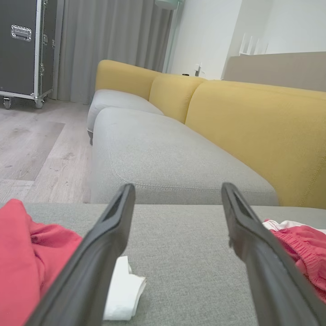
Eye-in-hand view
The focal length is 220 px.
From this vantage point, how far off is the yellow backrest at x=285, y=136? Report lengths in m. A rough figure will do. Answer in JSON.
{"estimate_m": 0.8}
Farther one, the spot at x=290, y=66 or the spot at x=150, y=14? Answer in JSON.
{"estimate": "spot at x=150, y=14"}
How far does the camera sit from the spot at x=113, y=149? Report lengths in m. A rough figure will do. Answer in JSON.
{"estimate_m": 0.7}
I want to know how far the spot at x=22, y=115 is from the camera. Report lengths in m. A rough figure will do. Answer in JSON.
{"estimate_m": 2.0}
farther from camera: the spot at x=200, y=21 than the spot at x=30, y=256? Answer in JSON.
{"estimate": true}
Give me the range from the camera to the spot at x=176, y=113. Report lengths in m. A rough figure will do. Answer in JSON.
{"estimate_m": 1.7}
